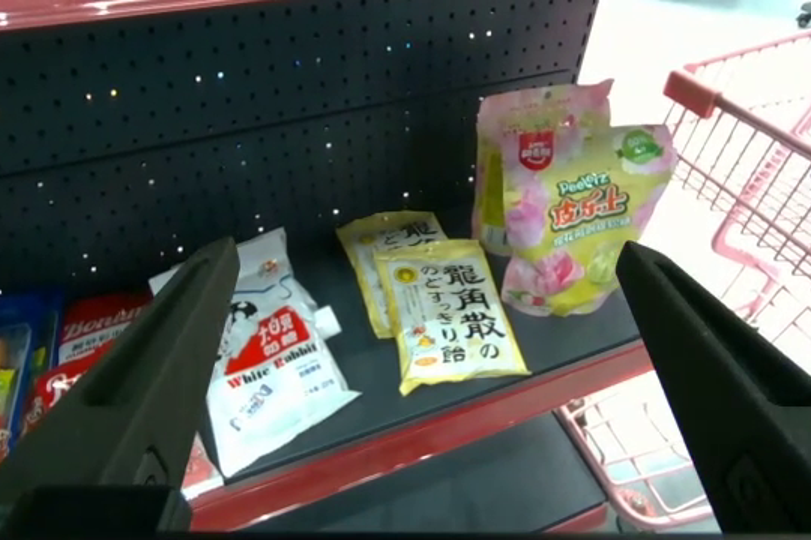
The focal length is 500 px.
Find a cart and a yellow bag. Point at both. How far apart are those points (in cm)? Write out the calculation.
Cart: pixel (757, 125), depth ≈ 45.7 cm
Yellow bag: pixel (446, 312), depth ≈ 52.7 cm
Gap in the image plane ≈ 33.5 cm
Depth gap = 52.7 − 45.7 = 7.0 cm
Total distance = √(gap in the image plane² + depth gap²) = √(33.5² + 7.0²) = 34.2 cm
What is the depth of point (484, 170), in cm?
53.4
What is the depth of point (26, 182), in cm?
48.5
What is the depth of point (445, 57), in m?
0.560
